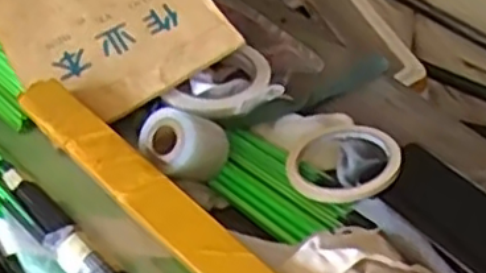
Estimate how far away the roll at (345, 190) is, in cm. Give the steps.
Opposite edges: (285, 164), (401, 164)
Real size ≈ 9.6 cm
Apparent size = 401 − 285 = 116 px
Focal length ≈ 790 px
Distance = focal length × real size ÷ apparent size = 790 × 9.6 ÷ 116 = 65.4 cm
